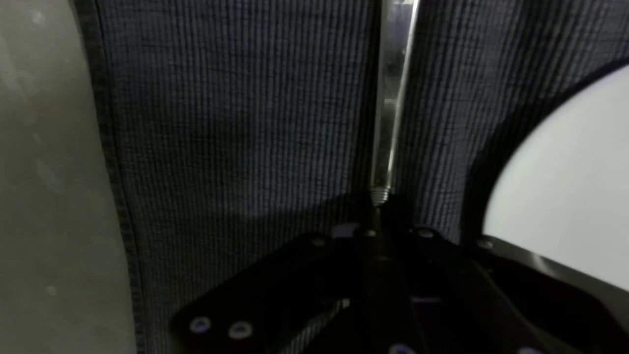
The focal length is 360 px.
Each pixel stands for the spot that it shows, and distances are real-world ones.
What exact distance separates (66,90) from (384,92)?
161 mm

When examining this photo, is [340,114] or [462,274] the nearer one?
[462,274]

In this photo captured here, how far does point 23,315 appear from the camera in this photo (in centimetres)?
25.7

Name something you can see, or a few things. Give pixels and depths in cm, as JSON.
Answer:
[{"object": "plate", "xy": [570, 186], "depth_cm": 15.0}, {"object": "fork handle", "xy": [393, 93], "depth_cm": 14.5}]

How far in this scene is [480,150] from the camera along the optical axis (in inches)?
6.07

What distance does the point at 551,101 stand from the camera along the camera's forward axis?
142mm

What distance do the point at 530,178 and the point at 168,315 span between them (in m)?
0.211

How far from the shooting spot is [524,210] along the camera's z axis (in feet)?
0.511

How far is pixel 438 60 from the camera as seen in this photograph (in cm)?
13.9

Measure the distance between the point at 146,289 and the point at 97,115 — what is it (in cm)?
10.7

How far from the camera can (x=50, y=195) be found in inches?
8.37

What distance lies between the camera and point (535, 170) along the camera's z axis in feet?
0.489

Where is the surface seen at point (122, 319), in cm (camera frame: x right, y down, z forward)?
(-12.8, 9.3, 23.9)

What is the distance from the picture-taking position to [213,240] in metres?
0.190

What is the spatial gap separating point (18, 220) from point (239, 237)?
0.151 metres

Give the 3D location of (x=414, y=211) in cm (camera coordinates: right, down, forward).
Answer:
(4.4, 1.4, 16.1)

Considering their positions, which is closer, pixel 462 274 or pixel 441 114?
pixel 462 274

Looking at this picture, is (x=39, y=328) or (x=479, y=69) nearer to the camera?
(x=479, y=69)
